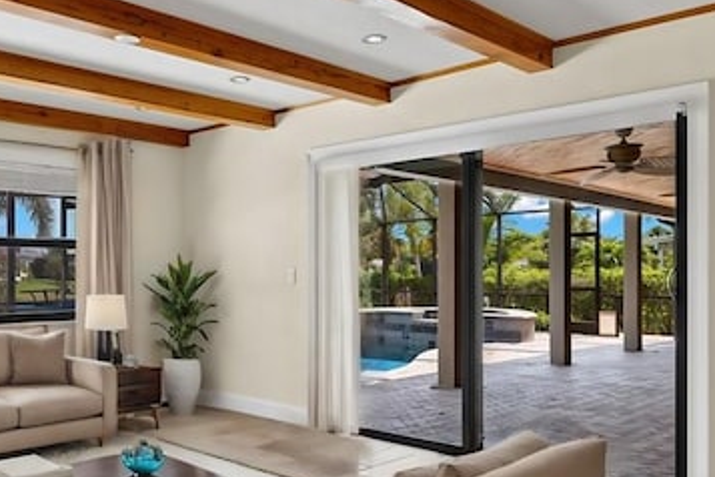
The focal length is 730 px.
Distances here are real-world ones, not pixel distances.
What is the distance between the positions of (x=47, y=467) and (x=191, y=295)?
12.3 ft

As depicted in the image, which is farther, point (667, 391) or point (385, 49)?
point (667, 391)

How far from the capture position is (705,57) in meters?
4.23

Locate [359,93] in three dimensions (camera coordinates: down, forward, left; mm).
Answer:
(-1009, 5233, 4)

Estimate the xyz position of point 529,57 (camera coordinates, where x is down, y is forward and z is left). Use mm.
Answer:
(-1040, 4490, -968)

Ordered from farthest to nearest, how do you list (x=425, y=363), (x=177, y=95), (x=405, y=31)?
(x=425, y=363) > (x=177, y=95) > (x=405, y=31)

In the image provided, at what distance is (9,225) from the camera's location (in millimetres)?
5829

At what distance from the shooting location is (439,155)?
5274mm

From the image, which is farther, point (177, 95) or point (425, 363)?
point (425, 363)

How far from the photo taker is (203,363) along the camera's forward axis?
22.3ft

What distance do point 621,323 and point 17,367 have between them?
14.3 ft

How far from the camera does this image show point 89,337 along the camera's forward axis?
6.02 metres

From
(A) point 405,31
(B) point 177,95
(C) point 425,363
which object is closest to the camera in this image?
(A) point 405,31

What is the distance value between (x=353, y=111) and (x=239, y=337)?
2276 mm

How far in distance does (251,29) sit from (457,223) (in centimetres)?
239

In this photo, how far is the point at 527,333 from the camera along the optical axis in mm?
5845

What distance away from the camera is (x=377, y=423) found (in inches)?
232

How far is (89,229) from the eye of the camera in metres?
6.15

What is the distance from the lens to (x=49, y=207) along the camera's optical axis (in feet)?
20.1

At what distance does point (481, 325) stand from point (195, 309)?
2696mm

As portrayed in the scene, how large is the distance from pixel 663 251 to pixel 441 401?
2.45 meters

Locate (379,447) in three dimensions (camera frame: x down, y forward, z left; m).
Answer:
(1.51, 5.29, -0.15)

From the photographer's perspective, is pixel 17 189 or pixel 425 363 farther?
pixel 425 363
